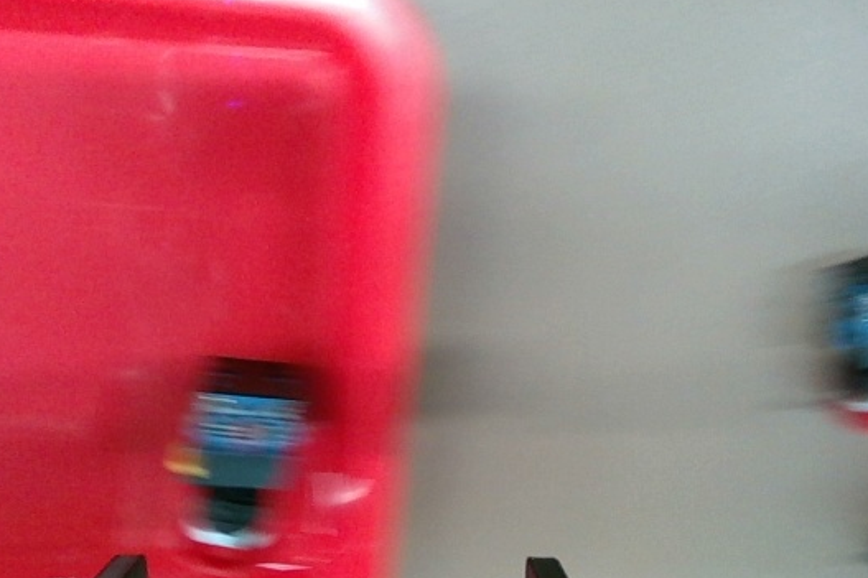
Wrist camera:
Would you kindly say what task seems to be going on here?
A gripper seems to be moving small items into or out of a tray.
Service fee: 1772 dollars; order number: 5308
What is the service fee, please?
1772 dollars
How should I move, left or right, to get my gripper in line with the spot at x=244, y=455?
left
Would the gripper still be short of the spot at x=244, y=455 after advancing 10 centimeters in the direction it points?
no
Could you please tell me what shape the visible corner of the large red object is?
A rounded corner
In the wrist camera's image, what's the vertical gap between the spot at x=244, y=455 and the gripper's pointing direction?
up by 1.2 centimeters
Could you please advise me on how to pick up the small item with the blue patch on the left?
Grip it gently by its sides and lift it straight up.
